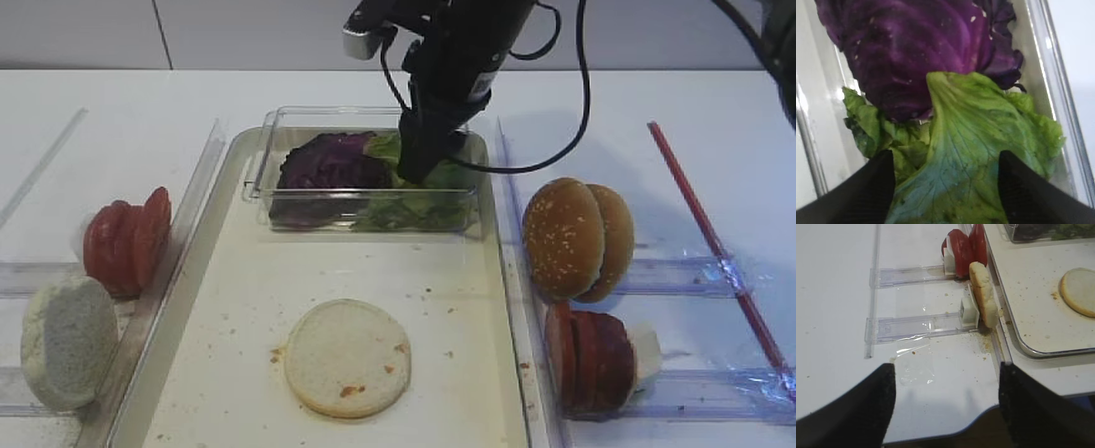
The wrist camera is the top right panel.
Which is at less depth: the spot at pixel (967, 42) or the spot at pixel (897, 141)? The spot at pixel (967, 42).
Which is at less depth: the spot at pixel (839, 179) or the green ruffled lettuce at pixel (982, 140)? The green ruffled lettuce at pixel (982, 140).
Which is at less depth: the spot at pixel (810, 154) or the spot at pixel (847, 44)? The spot at pixel (847, 44).
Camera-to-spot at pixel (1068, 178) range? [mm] About 142 millimeters.
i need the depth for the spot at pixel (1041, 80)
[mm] About 138 millimeters.
